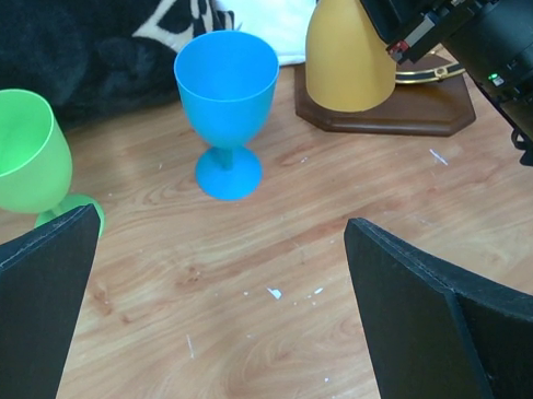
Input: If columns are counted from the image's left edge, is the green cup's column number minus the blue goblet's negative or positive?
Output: Negative
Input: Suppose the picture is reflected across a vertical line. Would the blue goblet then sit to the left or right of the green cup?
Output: Left
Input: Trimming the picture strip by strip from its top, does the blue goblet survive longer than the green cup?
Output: No
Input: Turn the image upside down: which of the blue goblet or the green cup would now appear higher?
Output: The green cup
